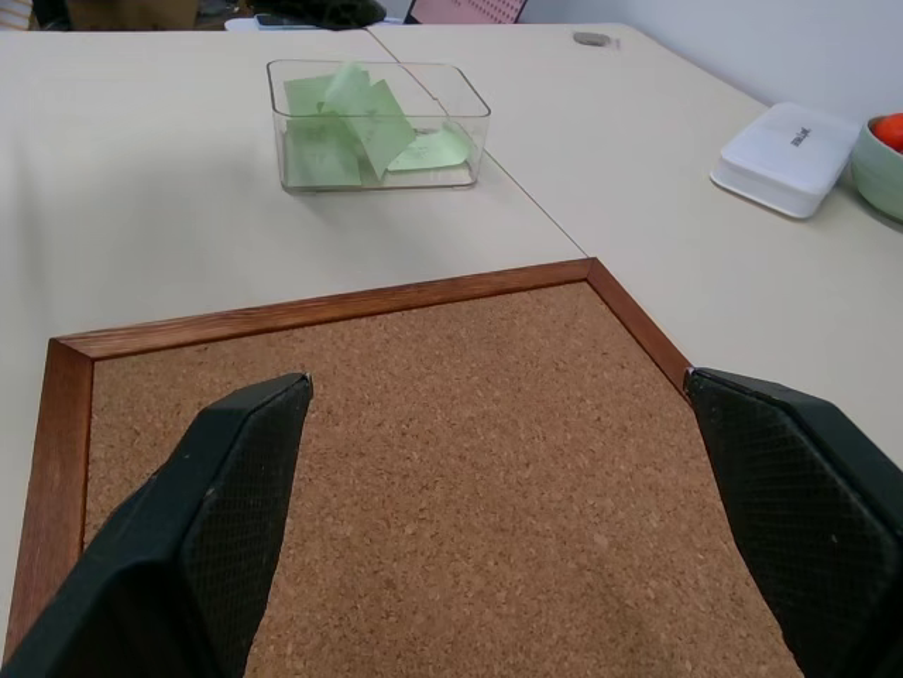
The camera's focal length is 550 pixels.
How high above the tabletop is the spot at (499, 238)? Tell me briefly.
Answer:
Its height is 0.0 centimeters.
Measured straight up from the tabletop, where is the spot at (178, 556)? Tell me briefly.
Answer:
Its height is 14.8 centimeters.
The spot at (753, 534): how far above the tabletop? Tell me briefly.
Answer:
It's 13.3 centimeters up.
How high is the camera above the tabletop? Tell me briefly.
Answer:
The camera is at 20.6 centimeters.
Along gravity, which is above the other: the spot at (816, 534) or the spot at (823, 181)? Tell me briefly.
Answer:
The spot at (816, 534) is higher.
